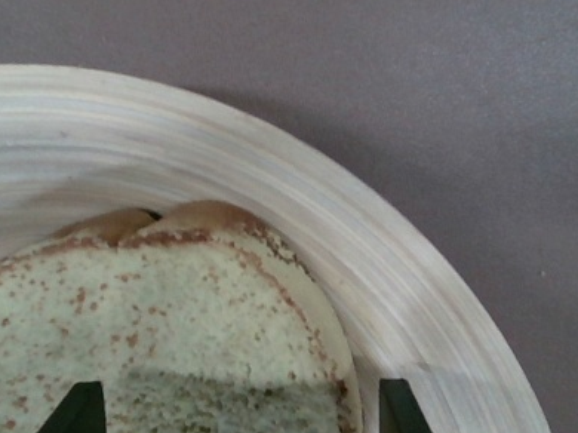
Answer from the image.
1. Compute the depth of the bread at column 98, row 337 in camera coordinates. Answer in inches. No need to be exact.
6 in
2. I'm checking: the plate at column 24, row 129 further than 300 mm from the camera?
No
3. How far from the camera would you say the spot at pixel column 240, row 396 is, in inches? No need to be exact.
6 in
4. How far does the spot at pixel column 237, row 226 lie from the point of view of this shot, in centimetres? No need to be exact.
15 cm
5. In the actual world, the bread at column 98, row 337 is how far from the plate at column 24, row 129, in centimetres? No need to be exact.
6 cm
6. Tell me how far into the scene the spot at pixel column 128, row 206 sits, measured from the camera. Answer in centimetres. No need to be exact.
16 cm
